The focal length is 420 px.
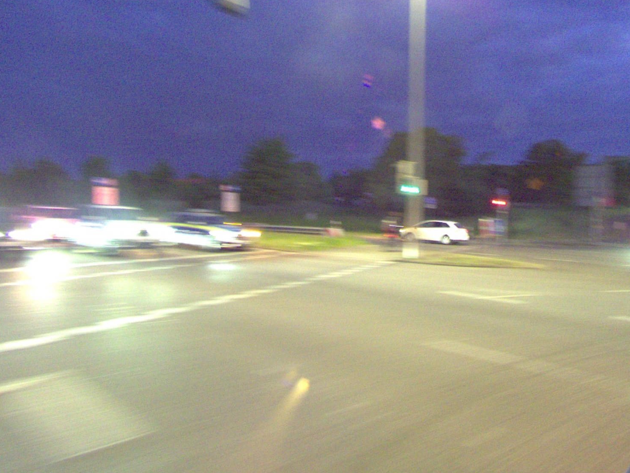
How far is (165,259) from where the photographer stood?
13.3 m

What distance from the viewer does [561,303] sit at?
7642 mm

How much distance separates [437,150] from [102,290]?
3961 cm

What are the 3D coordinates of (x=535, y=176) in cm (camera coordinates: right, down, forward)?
(3430, -896, 6484)

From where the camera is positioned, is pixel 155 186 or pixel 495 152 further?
pixel 155 186

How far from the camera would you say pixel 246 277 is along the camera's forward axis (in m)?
9.92

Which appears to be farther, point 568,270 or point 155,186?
point 155,186

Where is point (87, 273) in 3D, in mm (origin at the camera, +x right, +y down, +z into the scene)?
(-5241, 815, 9954)

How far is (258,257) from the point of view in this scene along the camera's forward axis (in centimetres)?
1455

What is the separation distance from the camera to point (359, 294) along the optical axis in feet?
26.7

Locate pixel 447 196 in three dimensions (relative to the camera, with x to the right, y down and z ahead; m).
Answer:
(14.38, -4.15, 45.37)

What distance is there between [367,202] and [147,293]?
4711cm

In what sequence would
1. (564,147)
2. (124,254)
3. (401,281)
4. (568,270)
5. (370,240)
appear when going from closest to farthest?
(401,281)
(568,270)
(124,254)
(370,240)
(564,147)

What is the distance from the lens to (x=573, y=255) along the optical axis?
18.9m

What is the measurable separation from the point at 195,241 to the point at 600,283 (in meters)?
13.8

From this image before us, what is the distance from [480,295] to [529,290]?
156 centimetres

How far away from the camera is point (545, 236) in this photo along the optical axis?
33670 millimetres

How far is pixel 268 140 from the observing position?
46488 millimetres

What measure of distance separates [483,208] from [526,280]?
35.9 metres

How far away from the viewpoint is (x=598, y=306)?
753 cm

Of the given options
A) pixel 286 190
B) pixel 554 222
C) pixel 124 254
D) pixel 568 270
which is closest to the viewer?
pixel 568 270

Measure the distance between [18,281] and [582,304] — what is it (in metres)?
10.8

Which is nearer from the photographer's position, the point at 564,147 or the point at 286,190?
the point at 286,190
